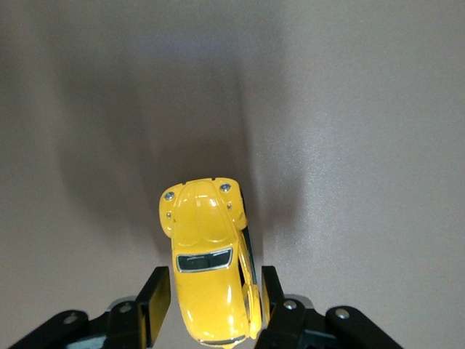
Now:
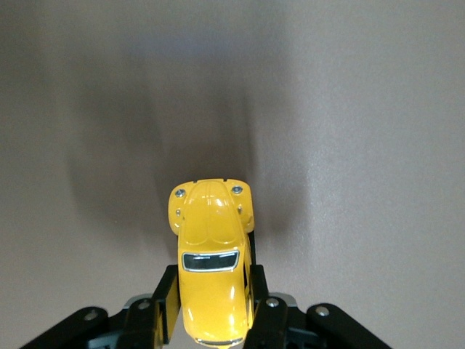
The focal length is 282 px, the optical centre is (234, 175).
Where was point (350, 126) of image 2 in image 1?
[350, 281]
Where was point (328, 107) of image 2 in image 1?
[331, 266]
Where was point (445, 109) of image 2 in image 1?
[432, 269]
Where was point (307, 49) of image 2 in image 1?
[313, 220]
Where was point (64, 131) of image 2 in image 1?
[95, 280]
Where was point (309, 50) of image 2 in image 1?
[314, 221]
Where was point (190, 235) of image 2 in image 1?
moved
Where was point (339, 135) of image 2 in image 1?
[340, 288]
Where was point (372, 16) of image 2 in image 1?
[369, 195]
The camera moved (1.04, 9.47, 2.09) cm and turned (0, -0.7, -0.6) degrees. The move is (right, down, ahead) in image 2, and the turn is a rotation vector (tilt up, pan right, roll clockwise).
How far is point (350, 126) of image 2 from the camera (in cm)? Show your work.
Match in image 1: (350, 281)
Lens distortion: small
Corrected for the turn = (350, 281) rotated by (0, 0.7, 0.6) degrees = (353, 283)
Disparity in y = 283 − 126 = 157 px
Pixels from centre = 283 − 175 = 108 px
Depth = (focal length × move down − pixels from centre × move ahead) ÷ disparity = (282 × 9.47 − 108 × 2.09) ÷ 157 = (2670.54 − 225.72) ÷ 157 = 2444.82 ÷ 157 = 15.6 cm
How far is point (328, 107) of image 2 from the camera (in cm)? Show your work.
Match in image 1: (331, 266)
Lens distortion: small
Corrected for the turn = (331, 266) rotated by (0, 0.7, 0.6) degrees = (334, 267)
Disparity in y = 267 − 107 = 160 px
Pixels from centre = 267 − 175 = 92 px
Depth = (focal length × move down − pixels from centre × move ahead) ÷ disparity = (282 × 9.47 − 92 × 2.09) ÷ 160 = (2670.54 − 192.28) ÷ 160 = 2478.26 ÷ 160 = 15.5 cm
